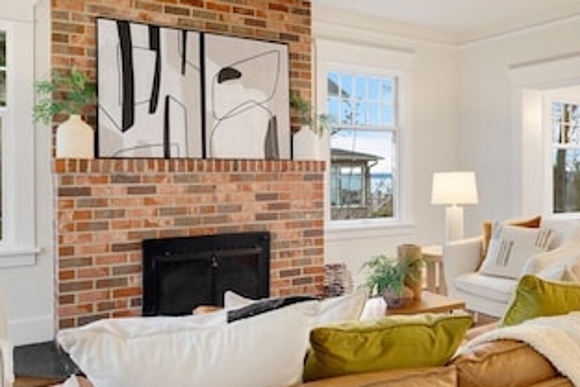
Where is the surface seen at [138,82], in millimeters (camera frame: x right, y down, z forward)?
(-1029, -771, 4029)

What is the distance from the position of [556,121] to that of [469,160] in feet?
4.95

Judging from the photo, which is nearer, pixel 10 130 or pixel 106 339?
pixel 106 339

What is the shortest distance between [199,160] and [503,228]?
2249mm

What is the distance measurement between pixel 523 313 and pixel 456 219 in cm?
275

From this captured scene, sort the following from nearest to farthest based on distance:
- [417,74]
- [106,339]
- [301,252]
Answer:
[106,339]
[301,252]
[417,74]

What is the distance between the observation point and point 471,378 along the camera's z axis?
4.59ft

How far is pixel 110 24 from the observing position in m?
3.96

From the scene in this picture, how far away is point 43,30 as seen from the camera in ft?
12.8

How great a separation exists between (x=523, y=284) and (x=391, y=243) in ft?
11.1

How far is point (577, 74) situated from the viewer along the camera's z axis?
4537 millimetres

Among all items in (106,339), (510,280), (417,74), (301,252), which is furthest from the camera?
(417,74)

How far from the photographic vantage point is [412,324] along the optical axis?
144 centimetres

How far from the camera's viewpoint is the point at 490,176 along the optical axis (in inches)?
213

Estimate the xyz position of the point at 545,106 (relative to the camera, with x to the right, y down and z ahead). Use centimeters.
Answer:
(271, -92, 581)

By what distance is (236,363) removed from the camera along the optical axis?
1.27m

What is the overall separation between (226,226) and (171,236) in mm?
412

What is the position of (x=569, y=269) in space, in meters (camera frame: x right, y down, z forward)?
(1.26, 0.34, 2.48)

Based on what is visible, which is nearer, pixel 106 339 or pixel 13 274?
pixel 106 339

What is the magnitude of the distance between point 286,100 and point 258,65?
349mm

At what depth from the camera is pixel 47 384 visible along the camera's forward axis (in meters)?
3.33

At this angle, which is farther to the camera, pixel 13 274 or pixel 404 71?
pixel 404 71

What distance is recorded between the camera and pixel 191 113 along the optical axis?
13.8 ft
